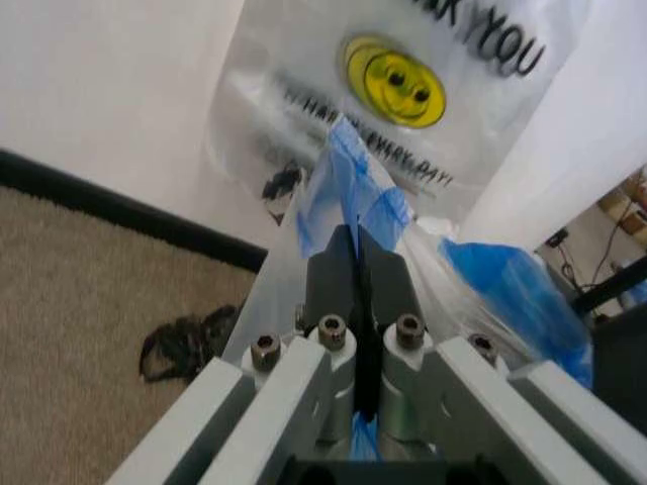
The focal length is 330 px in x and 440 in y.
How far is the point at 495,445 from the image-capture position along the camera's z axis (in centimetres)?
6.0

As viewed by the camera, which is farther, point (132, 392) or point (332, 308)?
point (132, 392)

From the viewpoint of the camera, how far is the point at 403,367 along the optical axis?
0.083 meters

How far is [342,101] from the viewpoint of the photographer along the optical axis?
386 millimetres

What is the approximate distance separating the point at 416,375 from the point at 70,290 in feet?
1.692

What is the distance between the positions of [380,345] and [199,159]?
0.429m

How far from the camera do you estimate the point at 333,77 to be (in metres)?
0.371

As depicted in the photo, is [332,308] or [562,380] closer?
[562,380]

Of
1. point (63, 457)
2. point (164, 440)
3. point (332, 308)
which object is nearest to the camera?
point (164, 440)

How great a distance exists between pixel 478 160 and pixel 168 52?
0.399m

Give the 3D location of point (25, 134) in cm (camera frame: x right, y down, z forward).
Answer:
(-37.6, -10.4, 41.1)

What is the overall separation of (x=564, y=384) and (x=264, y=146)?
14.49 inches

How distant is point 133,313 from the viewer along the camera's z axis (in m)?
0.476

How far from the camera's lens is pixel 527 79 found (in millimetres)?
379

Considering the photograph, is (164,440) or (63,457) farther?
(63,457)

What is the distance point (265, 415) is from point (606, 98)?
61.4 cm

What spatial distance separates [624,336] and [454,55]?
592 millimetres

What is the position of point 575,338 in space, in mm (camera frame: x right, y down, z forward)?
(180, 51, 231)

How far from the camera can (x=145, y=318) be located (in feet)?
1.578

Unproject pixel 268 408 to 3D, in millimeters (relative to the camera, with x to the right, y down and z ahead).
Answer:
(-11, 25, 65)

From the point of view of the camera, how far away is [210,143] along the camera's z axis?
0.395 m

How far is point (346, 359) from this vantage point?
85 mm

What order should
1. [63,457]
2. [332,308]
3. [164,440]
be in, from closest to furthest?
[164,440] < [332,308] < [63,457]
